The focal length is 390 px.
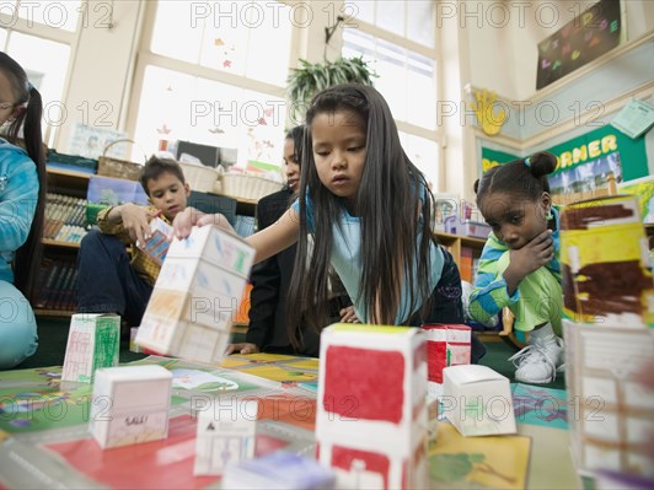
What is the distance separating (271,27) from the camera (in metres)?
2.79

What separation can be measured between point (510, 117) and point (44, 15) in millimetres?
3476

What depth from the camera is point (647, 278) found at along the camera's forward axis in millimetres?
410

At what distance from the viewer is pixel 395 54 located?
3323 mm

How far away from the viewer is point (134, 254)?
132cm

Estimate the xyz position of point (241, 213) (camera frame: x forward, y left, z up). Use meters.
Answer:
(2.13, 0.48, 0.18)

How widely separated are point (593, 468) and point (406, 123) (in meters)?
3.15

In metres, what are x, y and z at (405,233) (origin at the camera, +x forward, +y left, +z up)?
(0.82, -0.16, 0.02)

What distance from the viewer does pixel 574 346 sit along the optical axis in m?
0.42

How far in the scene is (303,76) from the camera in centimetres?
229

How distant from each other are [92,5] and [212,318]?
253 cm

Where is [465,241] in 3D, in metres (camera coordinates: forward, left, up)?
(2.57, -0.90, 0.02)

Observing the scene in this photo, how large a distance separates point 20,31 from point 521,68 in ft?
12.4

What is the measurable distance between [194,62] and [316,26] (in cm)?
93

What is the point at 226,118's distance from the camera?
8.21 ft

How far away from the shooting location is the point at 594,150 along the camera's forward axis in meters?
2.74

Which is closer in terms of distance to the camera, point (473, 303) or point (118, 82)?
point (473, 303)

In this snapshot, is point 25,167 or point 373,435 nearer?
point 373,435

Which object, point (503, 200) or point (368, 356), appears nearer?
point (368, 356)

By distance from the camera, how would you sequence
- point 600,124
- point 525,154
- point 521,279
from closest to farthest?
point 521,279 < point 600,124 < point 525,154

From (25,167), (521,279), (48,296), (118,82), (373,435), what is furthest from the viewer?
(118,82)

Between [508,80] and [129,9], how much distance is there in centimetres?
312

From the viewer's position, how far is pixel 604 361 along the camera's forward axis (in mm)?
391
